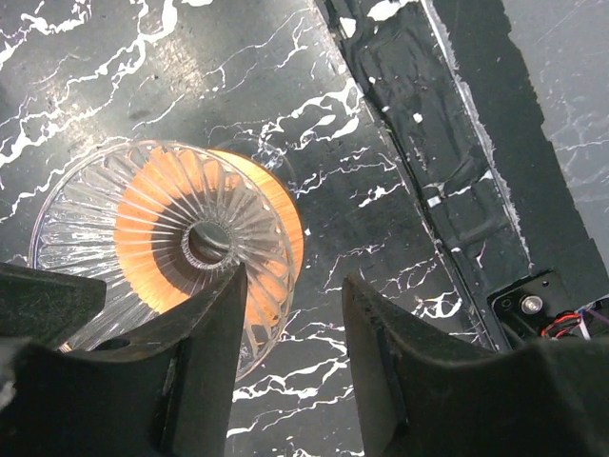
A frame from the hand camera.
straight-line distance point (19, 156) to point (481, 38) (m) = 0.405
sensor-to-point (383, 66) distance (m) = 0.307
point (104, 106) → point (569, 127) length (m) = 0.400
point (104, 106) depth (from camera) (m) = 0.313
deeper of point (186, 380) and point (569, 127) = point (569, 127)
3D distance between point (383, 66) and point (186, 380) (m) = 0.301
point (440, 150) depth estimate (m) = 0.327
